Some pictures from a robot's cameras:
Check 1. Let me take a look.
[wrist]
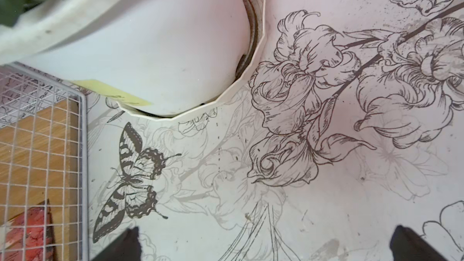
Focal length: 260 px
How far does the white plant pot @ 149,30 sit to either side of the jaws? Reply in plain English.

The horizontal offset in the image from the tool tip to the white plant pot @ 149,30 is 5.8 centimeters to the left.

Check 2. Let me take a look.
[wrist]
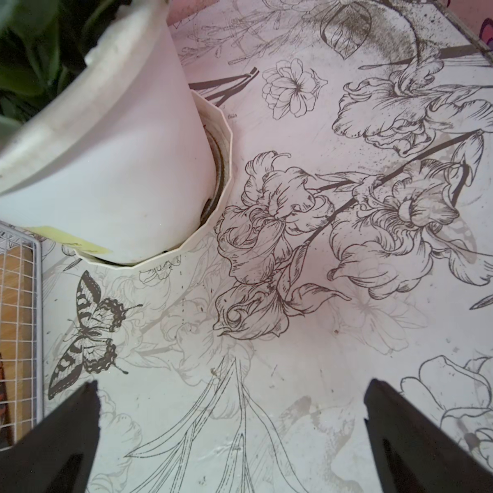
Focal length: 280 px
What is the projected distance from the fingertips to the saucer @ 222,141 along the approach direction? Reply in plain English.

The fingertips would draw level with the saucer @ 222,141 after a forward move of 18.7 centimeters.

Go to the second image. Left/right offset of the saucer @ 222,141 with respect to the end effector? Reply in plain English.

The TCP must translate sideways to align with the saucer @ 222,141, by 1.0 centimeters to the left.

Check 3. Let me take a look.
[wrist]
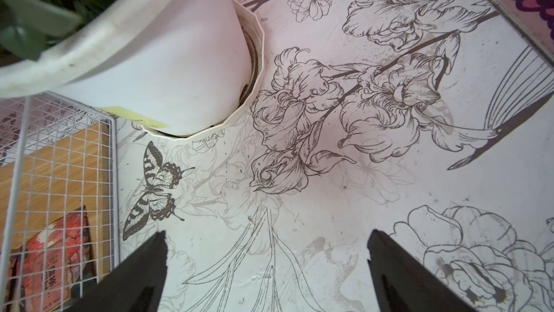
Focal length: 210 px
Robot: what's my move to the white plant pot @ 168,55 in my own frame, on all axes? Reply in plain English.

To land the fingertips on the white plant pot @ 168,55, translate the gripper 5.7 centimeters to the left, 6.8 centimeters up and 5.9 centimeters forward.

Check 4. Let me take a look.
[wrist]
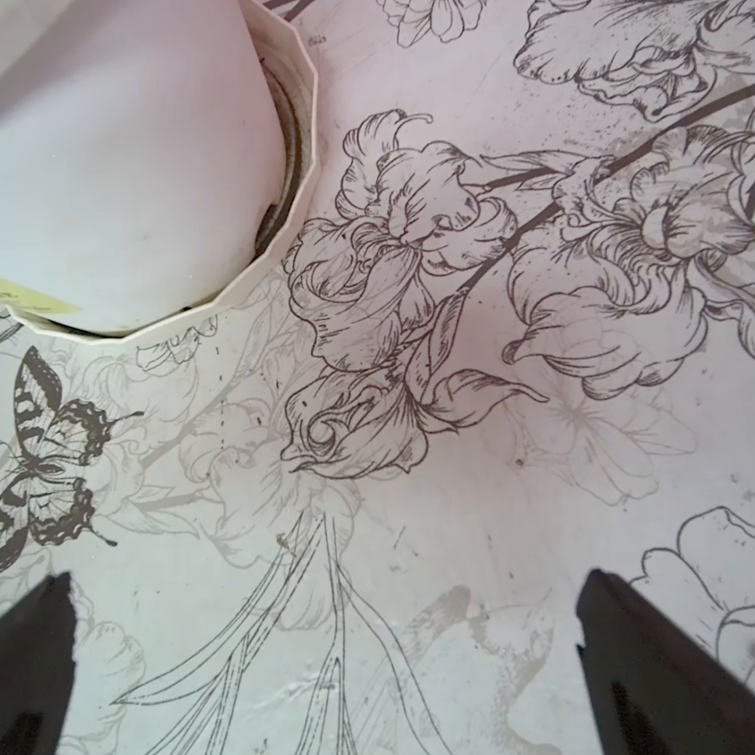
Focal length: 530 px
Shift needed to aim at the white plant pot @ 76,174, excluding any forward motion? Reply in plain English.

Depth aside, aligning with the white plant pot @ 76,174 needs a move of 6.1 centimeters to the left and 5.9 centimeters up.

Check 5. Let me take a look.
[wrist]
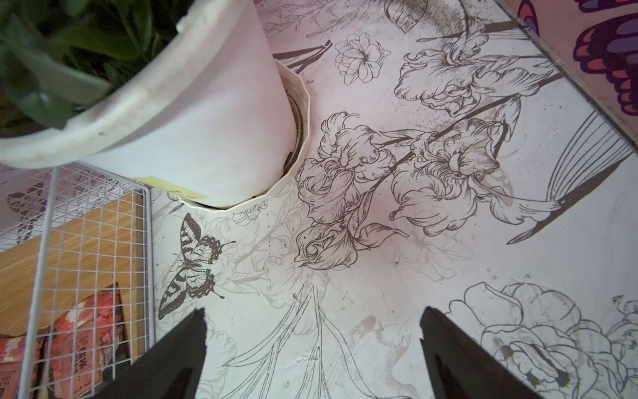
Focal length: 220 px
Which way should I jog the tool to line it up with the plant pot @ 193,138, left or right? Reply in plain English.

The lateral correction needed for the plant pot @ 193,138 is to the left.

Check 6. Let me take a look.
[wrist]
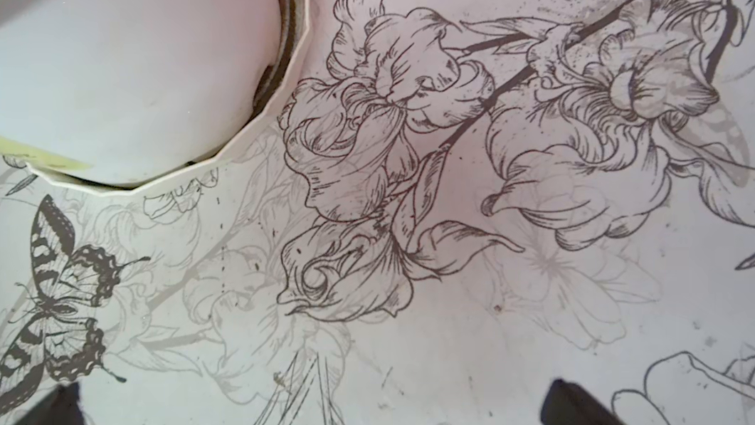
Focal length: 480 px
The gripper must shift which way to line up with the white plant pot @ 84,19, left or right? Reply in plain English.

Compared with the jaws, the white plant pot @ 84,19 is off to the left.

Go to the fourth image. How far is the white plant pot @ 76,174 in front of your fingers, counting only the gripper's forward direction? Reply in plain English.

Moving straight along its axis, the tool tip reaches the level of the white plant pot @ 76,174 after 6.3 centimeters.

